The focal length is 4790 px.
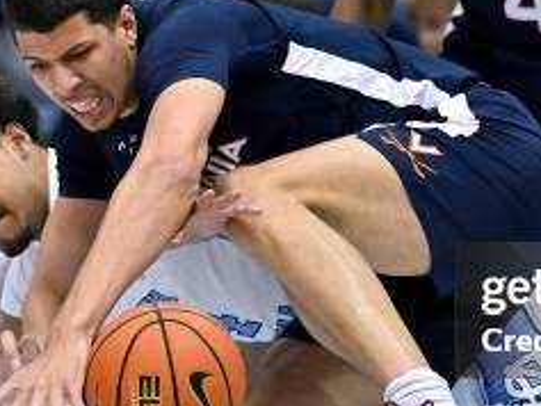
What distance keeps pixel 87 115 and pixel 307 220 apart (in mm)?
623

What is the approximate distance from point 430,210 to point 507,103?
0.82 metres

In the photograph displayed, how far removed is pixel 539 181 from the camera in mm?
11180

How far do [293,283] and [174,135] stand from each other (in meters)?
0.44

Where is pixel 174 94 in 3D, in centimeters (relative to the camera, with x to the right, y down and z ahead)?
(-20, -22, 993)

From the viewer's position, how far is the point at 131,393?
10.1 meters

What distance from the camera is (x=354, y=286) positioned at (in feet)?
32.4

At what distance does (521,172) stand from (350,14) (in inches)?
82.5

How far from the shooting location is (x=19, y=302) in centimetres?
1189

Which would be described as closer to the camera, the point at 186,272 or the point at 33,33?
the point at 33,33

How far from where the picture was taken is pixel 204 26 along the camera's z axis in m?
10.4

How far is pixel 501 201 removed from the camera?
10973mm

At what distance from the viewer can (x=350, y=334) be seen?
979cm

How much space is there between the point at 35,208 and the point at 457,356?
1.06 meters

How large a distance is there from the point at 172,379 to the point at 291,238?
16.9 inches

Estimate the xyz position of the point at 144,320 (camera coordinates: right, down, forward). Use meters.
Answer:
(-0.27, 0.25, 10.37)

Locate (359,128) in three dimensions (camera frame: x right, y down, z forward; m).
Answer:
(0.21, -0.17, 11.19)

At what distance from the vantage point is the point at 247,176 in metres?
10.3

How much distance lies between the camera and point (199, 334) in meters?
10.4
